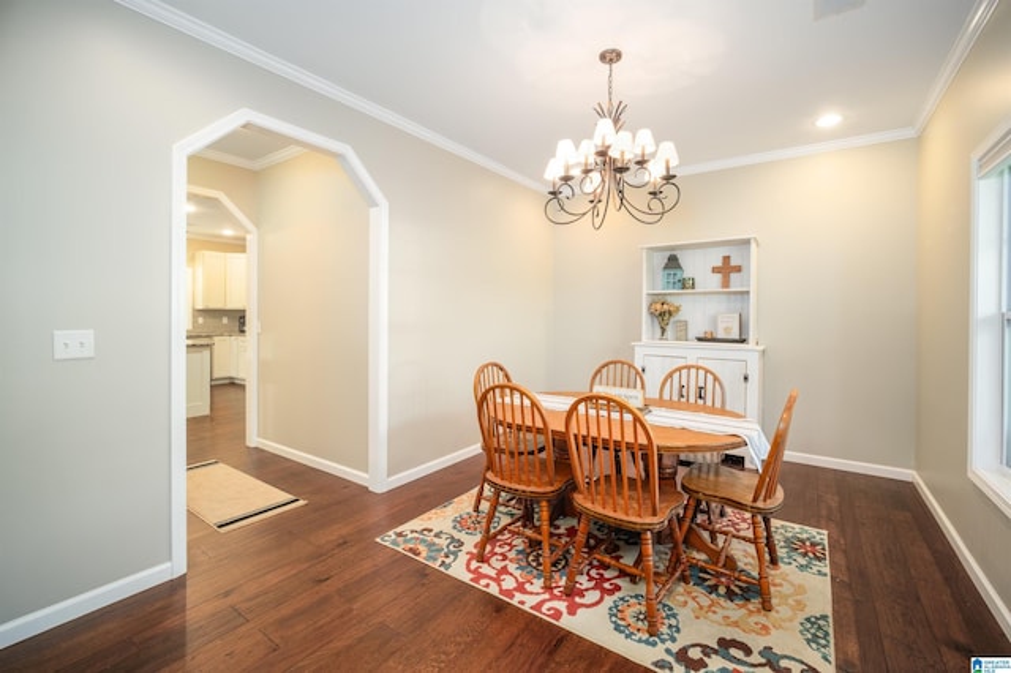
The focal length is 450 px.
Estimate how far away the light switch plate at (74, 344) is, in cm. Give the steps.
Opposite edges: (52, 344), (94, 344)
True size ≈ 17.8 cm
Apparent size = 94 - 52 = 42 px
Depth = focal length × true size / apparent size = 450 × 17.8 / 42 = 190.7 cm
